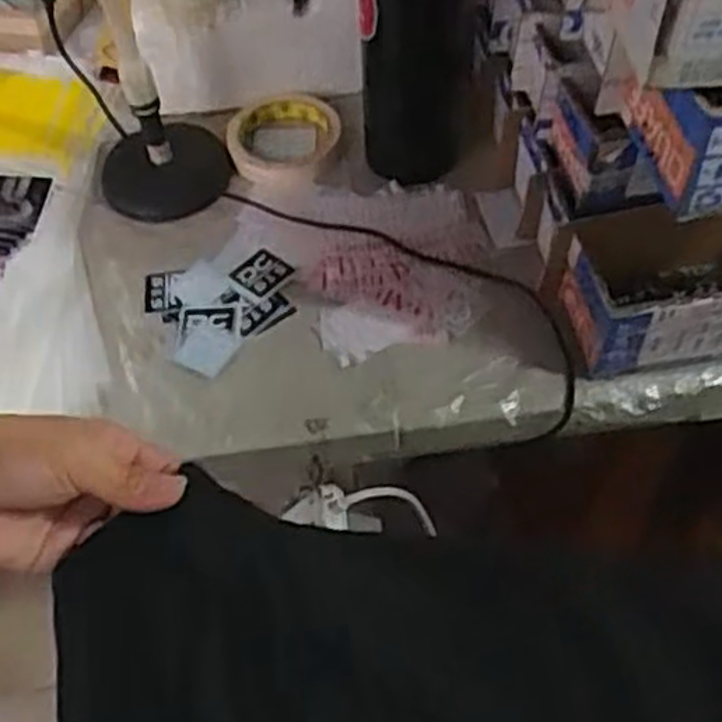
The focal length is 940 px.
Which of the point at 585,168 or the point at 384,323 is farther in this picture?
the point at 384,323

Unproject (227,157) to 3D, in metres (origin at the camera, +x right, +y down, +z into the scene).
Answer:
(-0.120, -0.182, 0.829)

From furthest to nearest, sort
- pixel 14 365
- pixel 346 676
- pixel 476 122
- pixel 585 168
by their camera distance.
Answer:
1. pixel 476 122
2. pixel 14 365
3. pixel 585 168
4. pixel 346 676

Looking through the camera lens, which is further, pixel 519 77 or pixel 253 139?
pixel 253 139

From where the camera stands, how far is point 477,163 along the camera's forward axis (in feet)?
2.55

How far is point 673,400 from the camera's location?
0.66 m

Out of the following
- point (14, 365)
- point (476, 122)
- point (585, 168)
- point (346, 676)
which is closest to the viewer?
point (346, 676)

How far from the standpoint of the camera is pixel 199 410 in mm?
653

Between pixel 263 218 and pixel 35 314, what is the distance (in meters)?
0.20

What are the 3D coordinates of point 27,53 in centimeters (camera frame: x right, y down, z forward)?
(-32.5, -29.9, 89.3)

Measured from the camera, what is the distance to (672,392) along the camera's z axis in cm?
65.8

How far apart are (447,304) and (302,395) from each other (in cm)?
13.1

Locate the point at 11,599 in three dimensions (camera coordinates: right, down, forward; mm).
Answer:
(-341, 232, 925)

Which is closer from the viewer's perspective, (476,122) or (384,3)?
(384,3)

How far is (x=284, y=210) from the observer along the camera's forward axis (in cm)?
77.1

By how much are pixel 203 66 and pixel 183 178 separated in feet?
0.33

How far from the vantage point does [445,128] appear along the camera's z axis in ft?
2.52

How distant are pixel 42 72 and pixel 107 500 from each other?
0.59 metres

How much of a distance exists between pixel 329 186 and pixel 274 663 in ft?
1.42

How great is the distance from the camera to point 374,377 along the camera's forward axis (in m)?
0.67

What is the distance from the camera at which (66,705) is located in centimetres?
46.0

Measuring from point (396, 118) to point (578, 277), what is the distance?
0.21 metres

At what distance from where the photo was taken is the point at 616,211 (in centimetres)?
64.8
